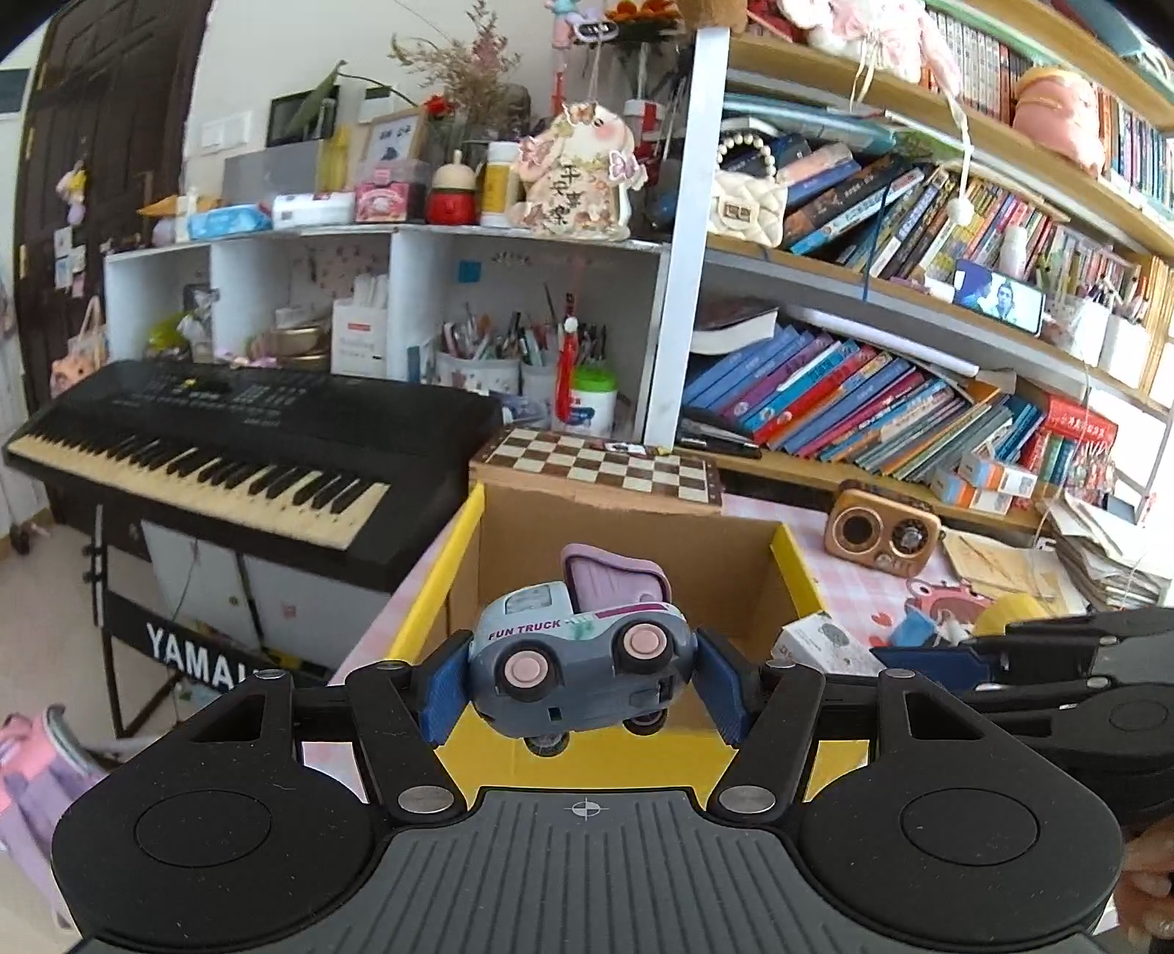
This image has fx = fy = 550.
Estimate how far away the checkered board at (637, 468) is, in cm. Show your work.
Physical size ~ 27.3 cm
Edge pixels: (491, 442), (719, 483)
Size in the image = sqrt((719 - 491)**2 + (483 - 442)**2) = 232 px
Depth = focal length * physical size / size in the image = 550 * 27.3 / 232 = 64.7 cm
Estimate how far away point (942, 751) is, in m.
0.06
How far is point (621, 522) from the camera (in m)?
0.41
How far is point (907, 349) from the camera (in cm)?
65.5
